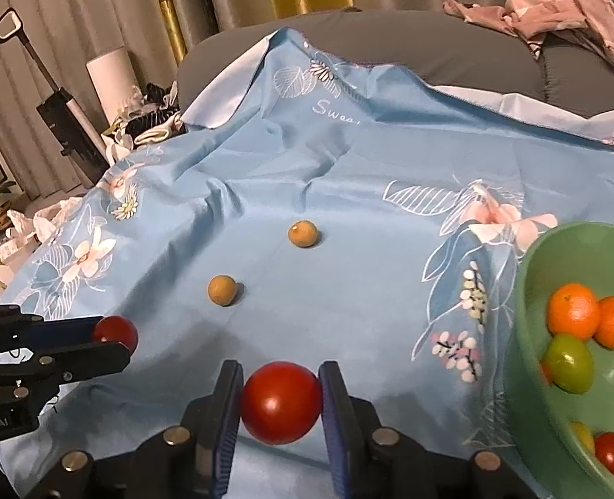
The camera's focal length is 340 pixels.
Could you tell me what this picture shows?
Robot grippers with round red items work over a blue floral cloth, with two small yellowish-brown balls on it and a green bowl of fruit at the right.
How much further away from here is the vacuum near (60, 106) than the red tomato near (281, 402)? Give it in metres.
0.943 metres.
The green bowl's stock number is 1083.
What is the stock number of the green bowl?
1083
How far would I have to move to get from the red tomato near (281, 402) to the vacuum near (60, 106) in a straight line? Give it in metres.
1.515 metres.
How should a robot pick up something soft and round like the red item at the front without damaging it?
Grip it gently and evenly
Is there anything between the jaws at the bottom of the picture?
Yes, a round, shiny red object that looks like a tomato is between the jaws.
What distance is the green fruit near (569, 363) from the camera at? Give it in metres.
0.165 metres.
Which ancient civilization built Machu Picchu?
The Inca
